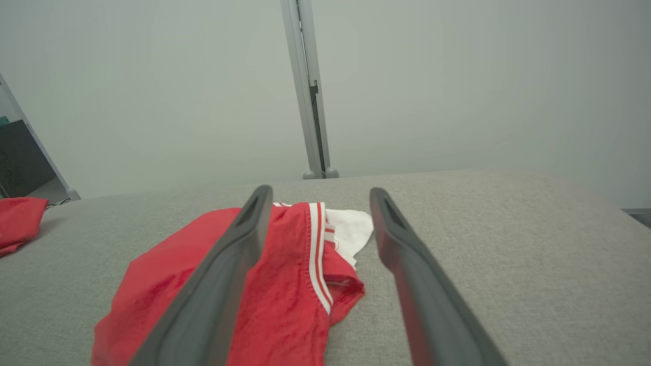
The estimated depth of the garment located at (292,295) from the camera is 180 millimeters.
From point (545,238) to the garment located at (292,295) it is 276 millimeters.
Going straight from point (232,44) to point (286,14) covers 155 millimeters.
